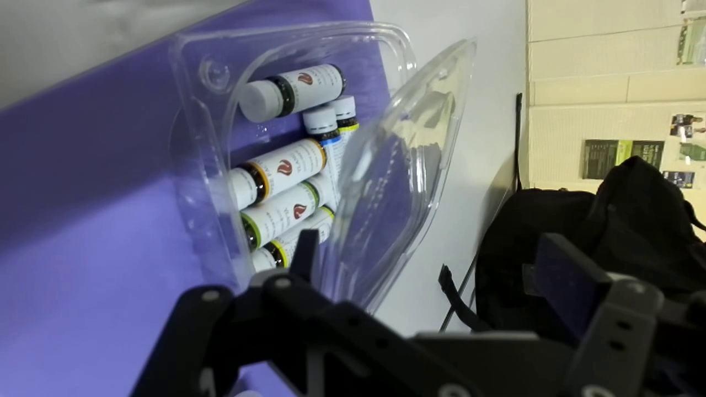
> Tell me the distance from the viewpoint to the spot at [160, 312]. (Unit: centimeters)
20.5
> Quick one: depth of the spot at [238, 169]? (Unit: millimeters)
217
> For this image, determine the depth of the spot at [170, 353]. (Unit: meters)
0.087
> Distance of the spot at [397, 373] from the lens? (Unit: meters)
0.074
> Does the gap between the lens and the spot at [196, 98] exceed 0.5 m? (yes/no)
no
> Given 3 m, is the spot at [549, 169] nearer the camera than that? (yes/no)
no
